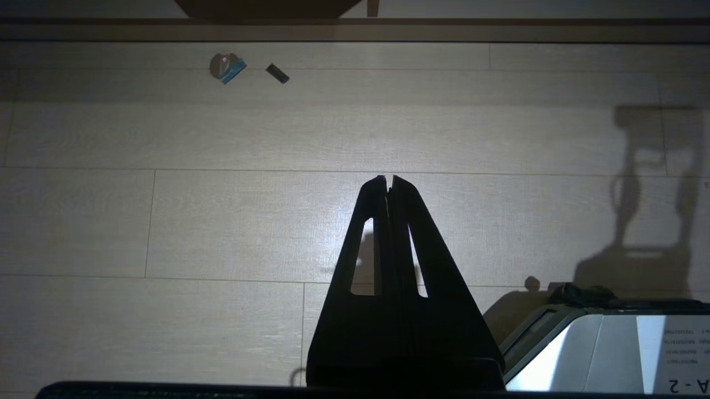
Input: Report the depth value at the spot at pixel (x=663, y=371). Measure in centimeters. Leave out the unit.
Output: 36.8
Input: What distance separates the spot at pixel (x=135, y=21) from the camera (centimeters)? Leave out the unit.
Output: 63.3
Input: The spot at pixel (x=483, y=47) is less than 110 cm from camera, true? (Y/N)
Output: Y.
